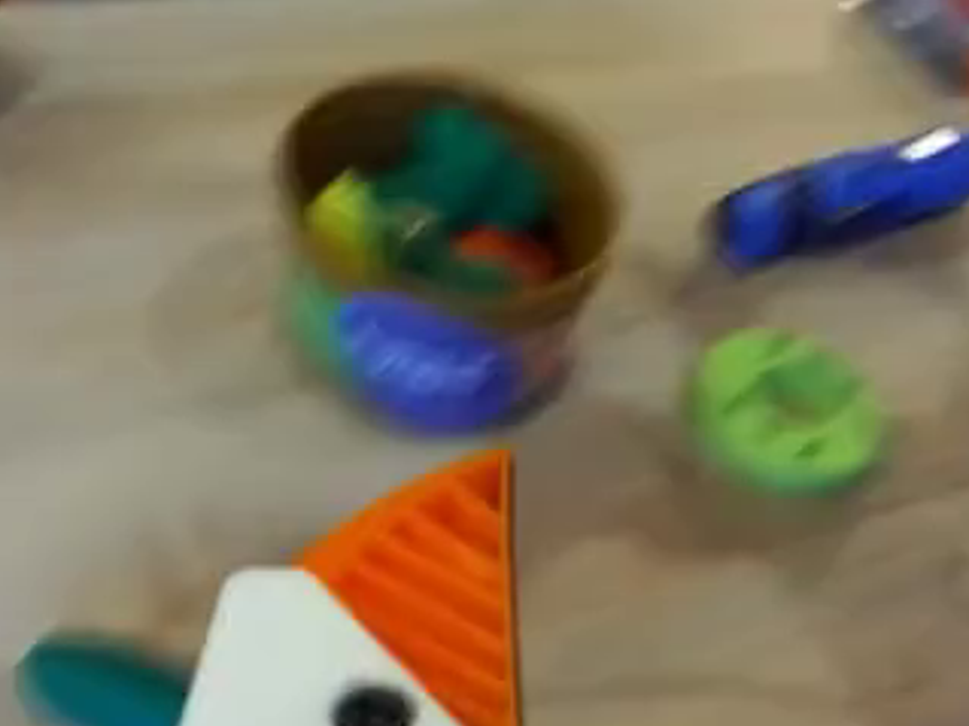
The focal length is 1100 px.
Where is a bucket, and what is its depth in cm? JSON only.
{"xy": [451, 359], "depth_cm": 42.3}
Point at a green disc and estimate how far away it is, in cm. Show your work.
Location: (782, 408)
Endpoints: (690, 388), (882, 436)
Apparent span = sqrt((882 - 690)^2 + (436 - 388)^2) = 198 px
Physical span ≈ 9.0 cm
Depth = focal length * physical span / apparent span = 1100 * 9.0 / 198 = 50.0 cm
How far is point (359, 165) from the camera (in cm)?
48.3
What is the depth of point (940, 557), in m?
0.494
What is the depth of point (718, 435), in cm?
49.4
